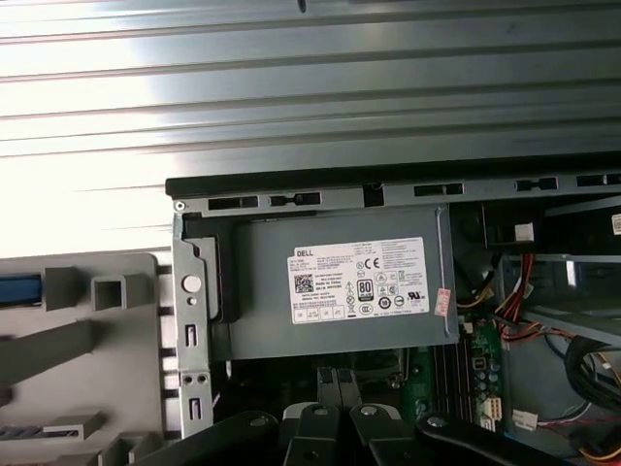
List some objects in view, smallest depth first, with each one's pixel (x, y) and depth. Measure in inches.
gray power supply unit: [274, 274], 8.5 in
blue plastic part: [22, 289], 12.2 in
black cable bundle: [580, 379], 12.7 in
green circuit board: [483, 357], 13.8 in

